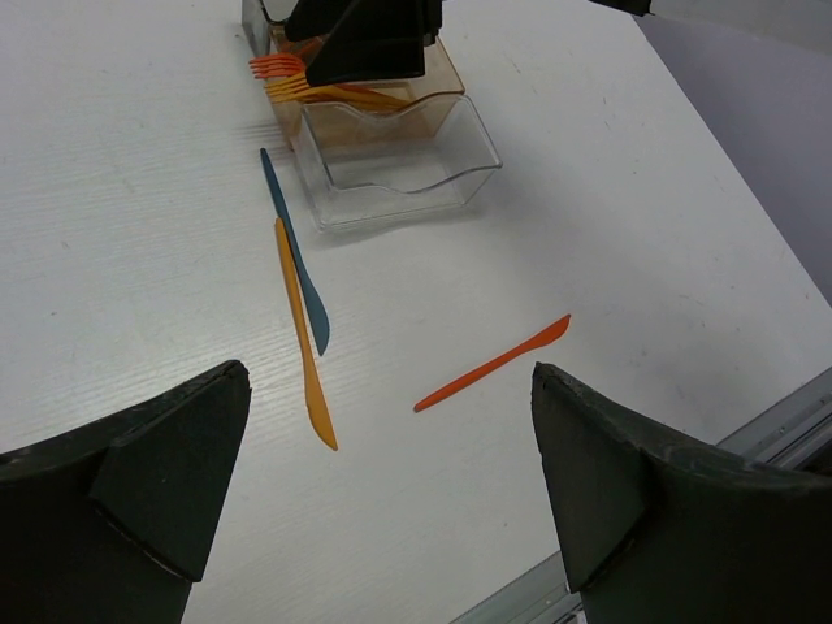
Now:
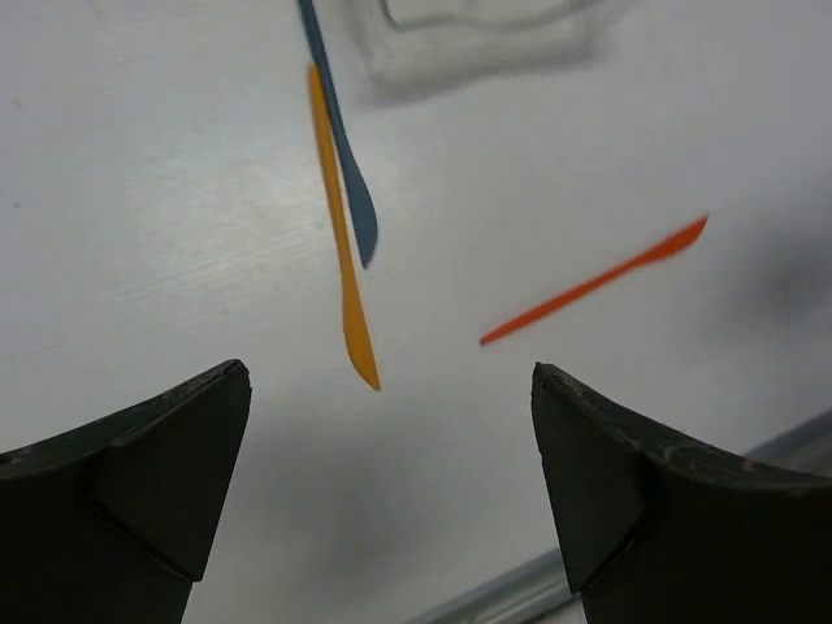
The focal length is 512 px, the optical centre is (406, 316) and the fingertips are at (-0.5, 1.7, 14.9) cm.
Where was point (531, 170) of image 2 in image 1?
[437, 286]
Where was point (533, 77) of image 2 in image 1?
[430, 224]
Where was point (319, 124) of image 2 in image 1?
[283, 254]
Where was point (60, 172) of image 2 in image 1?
[91, 289]
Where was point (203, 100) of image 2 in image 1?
[200, 242]
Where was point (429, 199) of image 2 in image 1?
[365, 306]
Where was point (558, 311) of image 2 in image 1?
[472, 385]
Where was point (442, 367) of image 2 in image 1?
[387, 430]
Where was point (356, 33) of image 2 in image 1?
[308, 200]
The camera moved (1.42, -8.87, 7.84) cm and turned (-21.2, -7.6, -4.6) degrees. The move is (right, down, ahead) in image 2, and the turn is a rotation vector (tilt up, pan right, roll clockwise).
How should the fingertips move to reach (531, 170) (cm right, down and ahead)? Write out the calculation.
Match in image 1: (437, 286)
Lens distortion: small
With the camera's turn undone = (437, 286) rotated by (21.2, 7.6, 4.6) degrees = (524, 85)
Shift in y = 85 - 170 = -85 px
Pixels from centre = 85 - 316 = -231 px
Depth = (focal length * move down - pixels from centre * move ahead) / shift = (512 * (-8.87) - (-231) * 7.84) / (-85) = (-4541.44 - (-1811.04)) / (-85) = -2730.4 / (-85) = 32.1 cm
Right of the camera = (x - centre x) * depth / focal length = (531 - 406) * 32.1 / 512 = 7.8 cm
Down from the camera = (y - centre y) * depth / focal length = (170 - 316) * 32.1 / 512 = -9.2 cm
From the fingertips = (right, down, depth) - fingertips = (7.8, -9.2, 32.1) - (-0.5, 1.7, 14.9) = (8.3, -10.9, 17.2) cm
Between the fingers? no
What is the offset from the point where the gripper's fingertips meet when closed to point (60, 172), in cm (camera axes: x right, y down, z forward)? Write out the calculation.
Match in image 1: (91, 289)
Lens distortion: small
With the camera's turn undone = (91, 289) rotated by (21.2, 7.6, 4.6) degrees = (164, 71)
Shift in x = 164 - 60 = 104 px
Pixels from centre = 164 - 406 = -242 px
Depth = (focal length * move right - pixels from centre * move ahead) / shift = (512 * 1.42 - (-242) * 7.84) / 104 = (727.04 - (-1897.28)) / 104 = 2624.32 / 104 = 25.2 cm
Right of the camera: about -17.3 cm
Down from the camera: about -7.3 cm
From the fingertips = (right, down, depth) - fingertips = (-17.3, -7.3, 25.2) - (-0.5, 1.7, 14.9) = (-16.8, -9.0, 10.3) cm
Between the fingers? no
